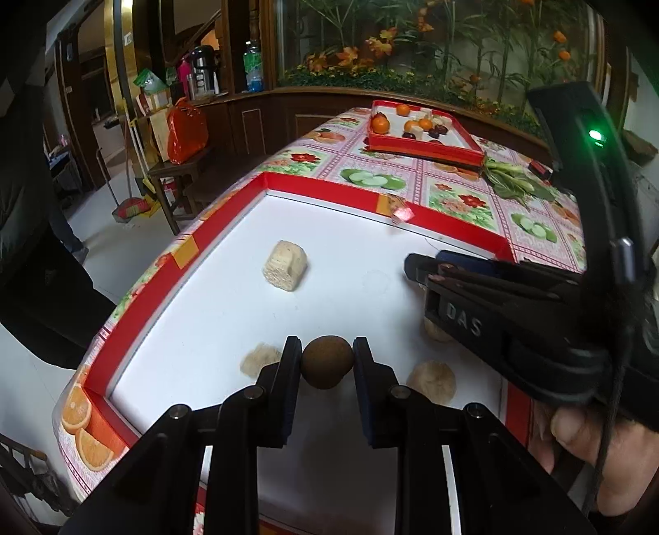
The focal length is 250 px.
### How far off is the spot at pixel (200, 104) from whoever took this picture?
100.9cm.

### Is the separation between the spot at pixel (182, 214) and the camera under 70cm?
Nope.

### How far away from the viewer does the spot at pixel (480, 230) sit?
20.5cm.

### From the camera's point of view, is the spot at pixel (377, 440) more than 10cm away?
Nope.

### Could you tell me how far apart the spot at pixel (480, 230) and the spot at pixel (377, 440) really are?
21.3cm.

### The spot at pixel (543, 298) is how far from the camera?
7.4cm.

